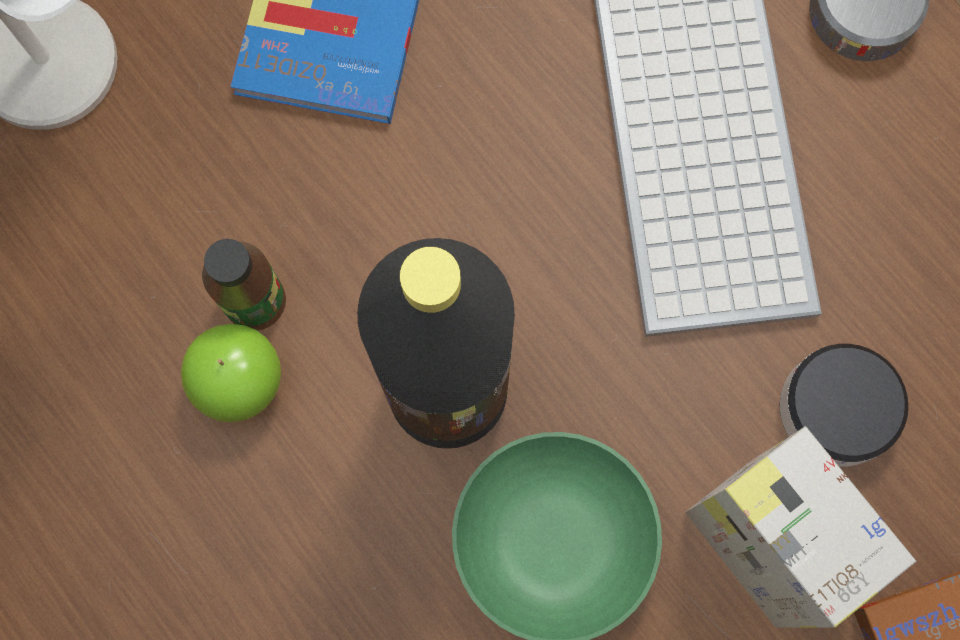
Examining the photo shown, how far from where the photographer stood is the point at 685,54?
98.3cm

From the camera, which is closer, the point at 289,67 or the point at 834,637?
the point at 834,637

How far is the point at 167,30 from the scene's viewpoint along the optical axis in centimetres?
100.8

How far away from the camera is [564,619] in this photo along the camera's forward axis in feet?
2.909

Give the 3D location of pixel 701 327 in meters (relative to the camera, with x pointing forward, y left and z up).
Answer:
(0.937, -0.162, -0.005)

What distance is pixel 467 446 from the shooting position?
0.930 m

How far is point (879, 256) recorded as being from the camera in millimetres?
962

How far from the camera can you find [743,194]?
0.956 meters

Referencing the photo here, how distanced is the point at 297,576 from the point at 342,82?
372 mm

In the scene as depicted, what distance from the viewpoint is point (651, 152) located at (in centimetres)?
96.4

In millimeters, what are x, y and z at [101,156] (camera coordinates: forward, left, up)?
(983, 291, 126)

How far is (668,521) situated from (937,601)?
0.189 meters

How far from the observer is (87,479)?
0.925 meters

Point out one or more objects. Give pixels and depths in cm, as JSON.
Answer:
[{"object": "can", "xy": [846, 402], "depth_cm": 90.1}, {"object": "bowl", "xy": [556, 537], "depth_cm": 91.0}]

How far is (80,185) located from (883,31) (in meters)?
0.621

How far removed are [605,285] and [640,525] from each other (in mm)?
181

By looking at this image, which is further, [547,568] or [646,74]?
[646,74]

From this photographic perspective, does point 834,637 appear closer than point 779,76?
Yes
